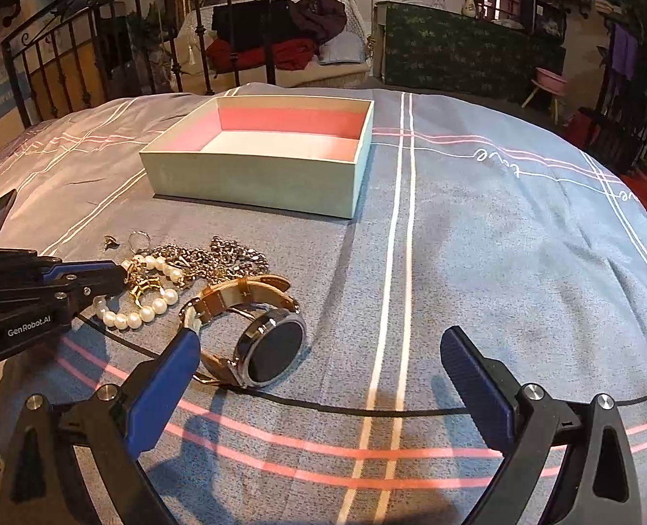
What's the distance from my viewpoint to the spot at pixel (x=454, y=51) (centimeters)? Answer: 182.7cm
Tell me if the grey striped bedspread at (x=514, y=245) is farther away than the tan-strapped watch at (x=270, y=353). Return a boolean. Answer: true
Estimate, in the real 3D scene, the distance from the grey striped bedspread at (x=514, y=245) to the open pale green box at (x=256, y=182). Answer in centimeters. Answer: 21.0cm
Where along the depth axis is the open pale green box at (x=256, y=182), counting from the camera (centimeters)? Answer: 22.2cm
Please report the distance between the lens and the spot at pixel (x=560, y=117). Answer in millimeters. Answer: 1837mm
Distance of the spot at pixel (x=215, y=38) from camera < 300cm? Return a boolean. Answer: true
